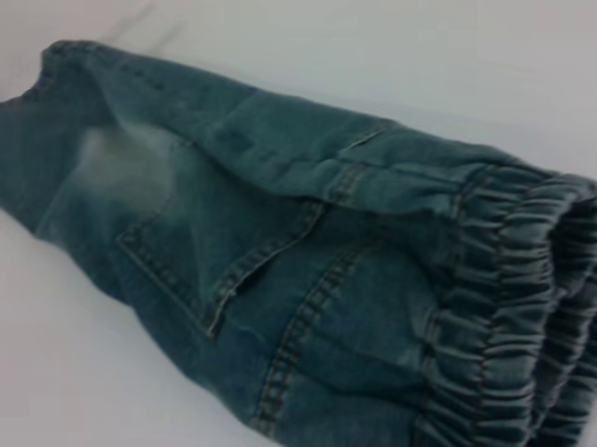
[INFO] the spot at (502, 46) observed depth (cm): 34
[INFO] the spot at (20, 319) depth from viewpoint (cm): 40
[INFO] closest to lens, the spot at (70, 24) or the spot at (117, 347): spot at (117, 347)
